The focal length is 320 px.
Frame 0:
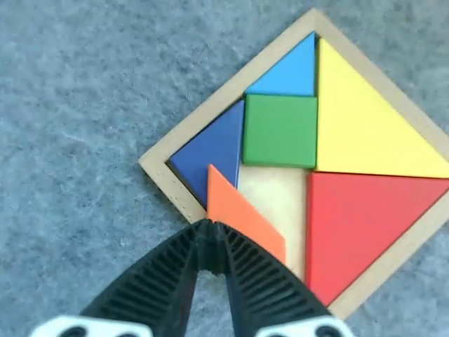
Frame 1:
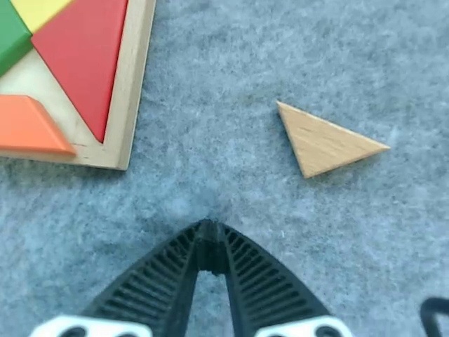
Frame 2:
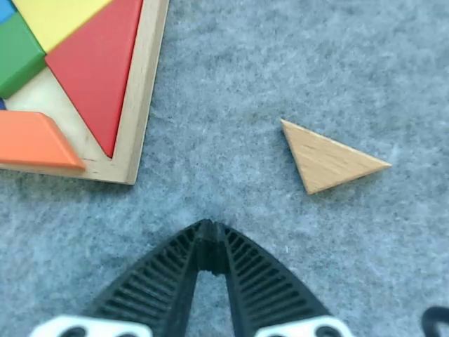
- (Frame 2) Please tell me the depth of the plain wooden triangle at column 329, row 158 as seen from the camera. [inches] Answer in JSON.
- {"answer_in": 5.0}
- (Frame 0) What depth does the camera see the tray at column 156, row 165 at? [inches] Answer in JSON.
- {"answer_in": 6.1}
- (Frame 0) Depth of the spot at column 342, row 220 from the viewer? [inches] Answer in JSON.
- {"answer_in": 5.9}
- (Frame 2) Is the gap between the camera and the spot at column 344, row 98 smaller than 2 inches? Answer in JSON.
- {"answer": false}
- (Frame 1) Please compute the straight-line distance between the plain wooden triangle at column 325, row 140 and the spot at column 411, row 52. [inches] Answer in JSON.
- {"answer_in": 2.1}
